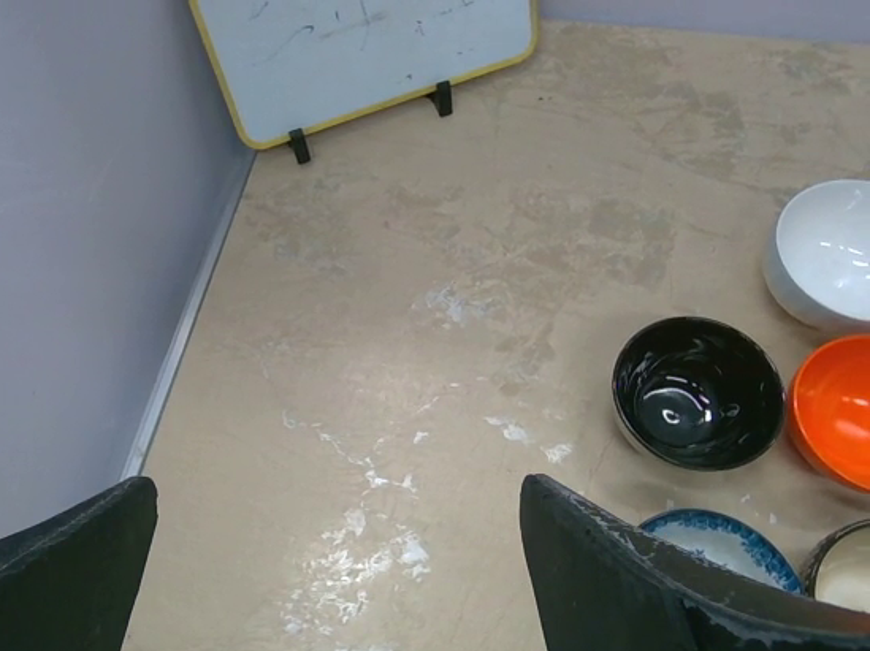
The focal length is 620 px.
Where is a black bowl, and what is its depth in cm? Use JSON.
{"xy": [699, 395], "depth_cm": 45.4}
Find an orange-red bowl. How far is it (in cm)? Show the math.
Location: (829, 395)
Endpoints: (828, 342), (828, 475)
Apparent size = 475 − 342 = 133 px
True size ≈ 9.3 cm
Depth = focal length × true size ÷ apparent size = 620 × 9.3 ÷ 133 = 43.4 cm
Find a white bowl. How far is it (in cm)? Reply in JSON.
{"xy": [818, 252], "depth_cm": 47.5}
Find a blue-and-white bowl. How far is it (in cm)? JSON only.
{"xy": [728, 542], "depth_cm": 39.9}
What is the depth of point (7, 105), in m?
0.370
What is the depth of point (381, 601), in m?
0.449
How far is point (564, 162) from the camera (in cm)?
56.4
